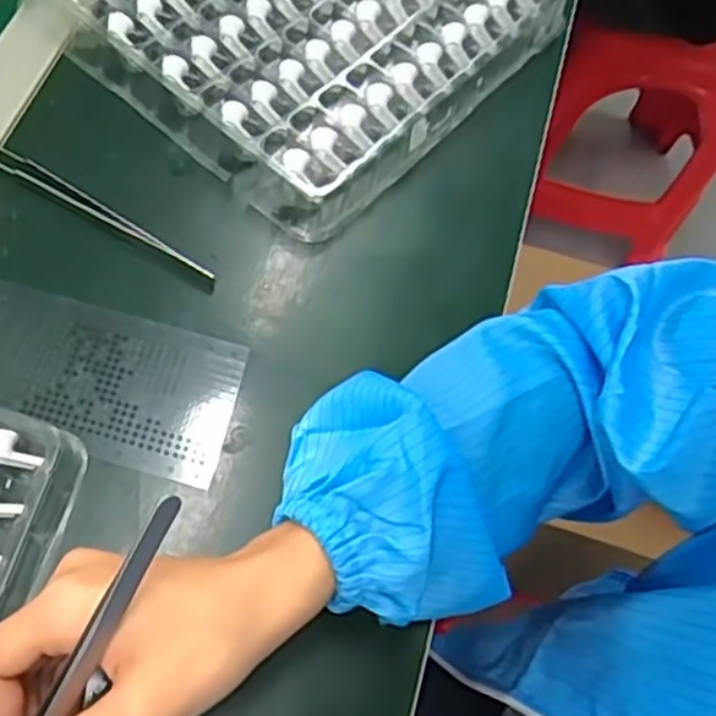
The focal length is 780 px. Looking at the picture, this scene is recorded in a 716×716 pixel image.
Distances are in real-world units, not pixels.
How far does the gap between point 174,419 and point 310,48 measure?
23.8 cm

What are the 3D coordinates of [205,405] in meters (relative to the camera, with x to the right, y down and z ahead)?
(-0.077, 0.023, 0.380)

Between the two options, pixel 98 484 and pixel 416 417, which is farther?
pixel 98 484

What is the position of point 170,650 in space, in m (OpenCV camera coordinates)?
(-0.065, 0.100, 0.261)

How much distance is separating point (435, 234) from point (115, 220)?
179 mm

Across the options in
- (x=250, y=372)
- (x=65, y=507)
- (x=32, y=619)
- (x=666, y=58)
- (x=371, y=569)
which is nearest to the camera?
(x=32, y=619)

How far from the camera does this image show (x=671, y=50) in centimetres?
107.1

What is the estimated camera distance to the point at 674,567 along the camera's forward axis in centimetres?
39.1

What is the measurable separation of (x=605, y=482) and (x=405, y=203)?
0.183 m

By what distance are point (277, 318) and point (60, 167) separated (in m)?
0.150

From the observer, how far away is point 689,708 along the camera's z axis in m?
0.329

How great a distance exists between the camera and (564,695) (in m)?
0.396

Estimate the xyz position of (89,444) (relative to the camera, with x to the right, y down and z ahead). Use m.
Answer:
(-0.129, 0.042, 0.360)

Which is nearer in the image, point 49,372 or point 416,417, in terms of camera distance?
point 416,417

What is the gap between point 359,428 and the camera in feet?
1.103

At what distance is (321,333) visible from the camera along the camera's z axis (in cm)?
41.4

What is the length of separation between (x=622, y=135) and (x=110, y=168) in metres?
1.298

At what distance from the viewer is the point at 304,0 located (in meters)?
0.494

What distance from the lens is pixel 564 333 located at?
369 millimetres

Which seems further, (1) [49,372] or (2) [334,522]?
(1) [49,372]

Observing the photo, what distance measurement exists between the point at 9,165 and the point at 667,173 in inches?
51.58

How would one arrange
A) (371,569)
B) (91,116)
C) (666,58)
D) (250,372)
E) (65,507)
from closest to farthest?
(371,569) < (65,507) < (250,372) < (91,116) < (666,58)

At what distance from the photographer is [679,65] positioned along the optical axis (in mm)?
1088
